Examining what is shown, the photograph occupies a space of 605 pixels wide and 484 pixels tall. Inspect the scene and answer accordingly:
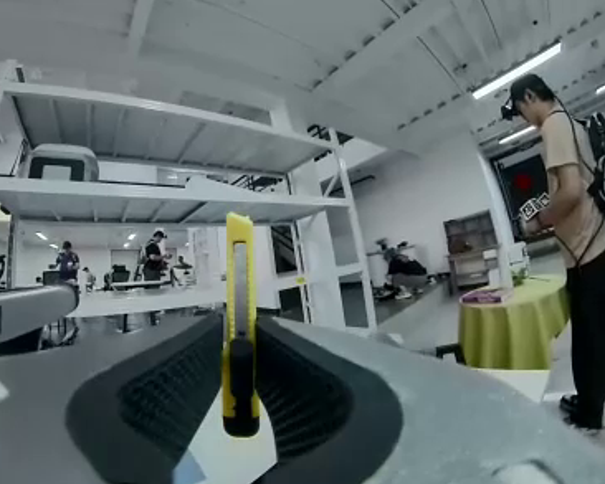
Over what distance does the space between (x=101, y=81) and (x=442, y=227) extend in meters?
5.384

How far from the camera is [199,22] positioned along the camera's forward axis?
1276 mm

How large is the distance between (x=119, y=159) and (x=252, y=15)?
143.2 cm

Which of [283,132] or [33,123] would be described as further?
[283,132]

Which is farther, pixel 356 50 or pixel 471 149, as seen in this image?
pixel 471 149

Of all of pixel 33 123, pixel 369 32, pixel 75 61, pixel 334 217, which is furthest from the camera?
pixel 334 217

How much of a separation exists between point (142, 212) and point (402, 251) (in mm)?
4673

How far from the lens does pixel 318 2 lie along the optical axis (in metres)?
1.375

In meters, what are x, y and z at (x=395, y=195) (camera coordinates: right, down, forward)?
(1.877, -0.872, 4.973)

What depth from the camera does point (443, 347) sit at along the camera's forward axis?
1.046 meters

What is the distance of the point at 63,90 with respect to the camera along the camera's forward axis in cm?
57.4

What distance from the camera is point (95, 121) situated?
32.17 inches

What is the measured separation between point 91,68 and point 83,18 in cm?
38.8

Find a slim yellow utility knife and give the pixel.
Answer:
(237, 321)

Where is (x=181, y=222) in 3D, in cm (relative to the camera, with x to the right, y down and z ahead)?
(-72.4, -10.5, 138.4)

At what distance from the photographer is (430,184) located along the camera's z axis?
14.834 feet

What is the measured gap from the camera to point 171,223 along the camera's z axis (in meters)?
1.394

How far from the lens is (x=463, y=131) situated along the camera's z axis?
13.045 feet
